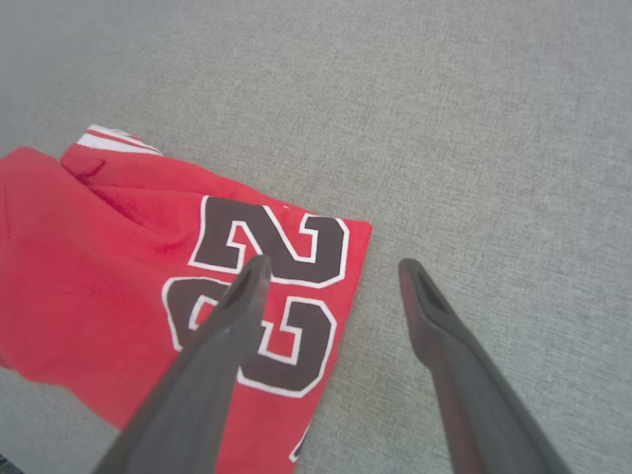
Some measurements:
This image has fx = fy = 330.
- Check if the surface at x=515, y=104 is closer to camera than the garment at x=98, y=282. Answer yes or no.
= no
- Tell me the distance from the viewpoint to the surface at x=189, y=172. (Unit: centimetres) Digits only.
= 19
- Verify: the surface at x=261, y=130 has smaller depth from the camera than the surface at x=615, y=381. Answer yes or no.
= no
- Does the surface at x=160, y=91 fall at a range of less than 60 centimetres from the camera? Answer yes or no.
= yes
- Range to the surface at x=208, y=235 (centimetres)? Digits only.
= 18
- What depth would a depth sensor at the camera report for the surface at x=39, y=158 (centimetres)? Digits only.
= 19
